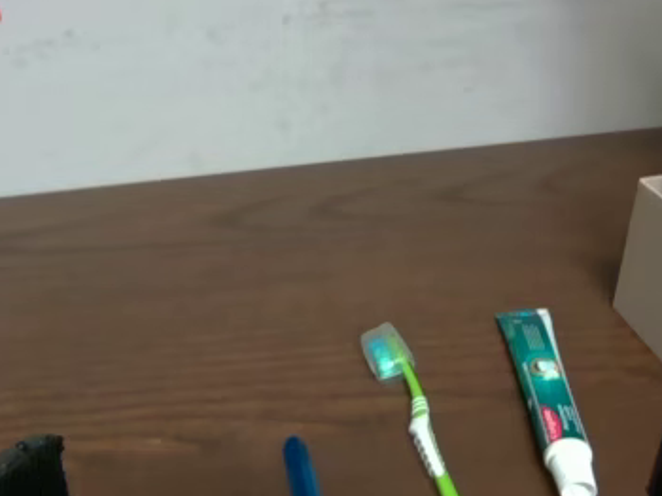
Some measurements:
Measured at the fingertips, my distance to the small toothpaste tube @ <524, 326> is 29.2 cm.
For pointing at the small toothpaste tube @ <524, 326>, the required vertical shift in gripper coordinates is down.
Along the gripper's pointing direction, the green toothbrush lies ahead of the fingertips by 22.8 cm.
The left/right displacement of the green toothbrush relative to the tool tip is 2.3 cm to the right.
